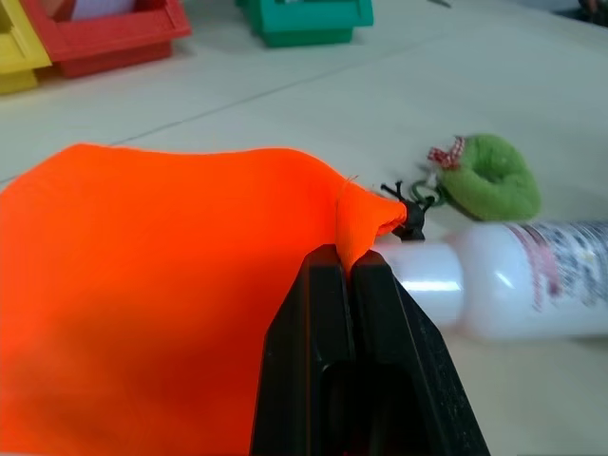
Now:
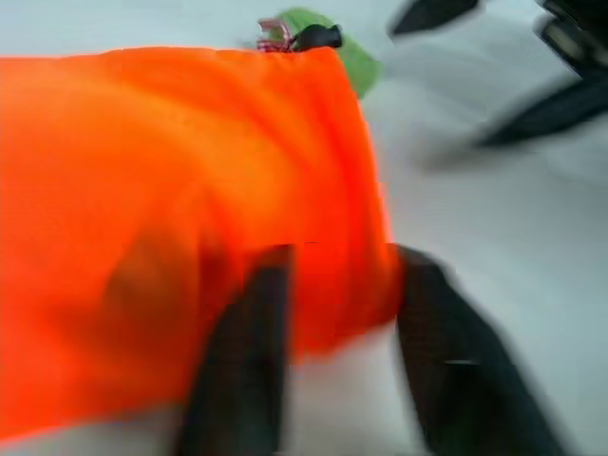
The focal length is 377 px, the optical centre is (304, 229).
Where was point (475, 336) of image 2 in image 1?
on the gripper
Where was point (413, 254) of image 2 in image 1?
on the gripper
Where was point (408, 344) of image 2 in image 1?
on the gripper
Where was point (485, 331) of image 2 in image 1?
on the gripper
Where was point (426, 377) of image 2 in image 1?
on the gripper
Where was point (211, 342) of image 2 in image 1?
on the gripper
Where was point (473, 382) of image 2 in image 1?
on the gripper
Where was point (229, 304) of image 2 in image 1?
on the gripper
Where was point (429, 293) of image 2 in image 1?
on the gripper
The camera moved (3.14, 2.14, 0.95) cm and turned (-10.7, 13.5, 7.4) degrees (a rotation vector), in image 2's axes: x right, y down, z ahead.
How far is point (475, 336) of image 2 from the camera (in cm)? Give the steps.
Same point in image 1: it moves with the camera, so can't triangulate
Estimated depth ≈ 6.7 cm
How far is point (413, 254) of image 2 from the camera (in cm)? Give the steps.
Same point in image 1: it moves with the camera, so can't triangulate
Estimated depth ≈ 8.9 cm
